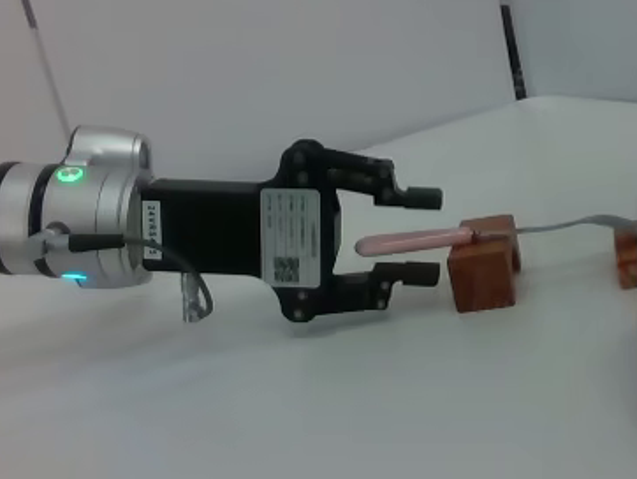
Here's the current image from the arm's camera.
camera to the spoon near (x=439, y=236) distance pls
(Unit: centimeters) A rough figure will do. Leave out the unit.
53
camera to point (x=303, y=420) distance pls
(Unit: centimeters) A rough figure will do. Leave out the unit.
45
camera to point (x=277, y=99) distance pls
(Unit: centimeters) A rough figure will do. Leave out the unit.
92
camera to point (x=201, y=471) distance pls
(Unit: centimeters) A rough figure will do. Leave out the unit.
43
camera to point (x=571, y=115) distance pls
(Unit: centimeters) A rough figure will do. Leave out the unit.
89
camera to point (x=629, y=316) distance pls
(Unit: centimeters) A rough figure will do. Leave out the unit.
48
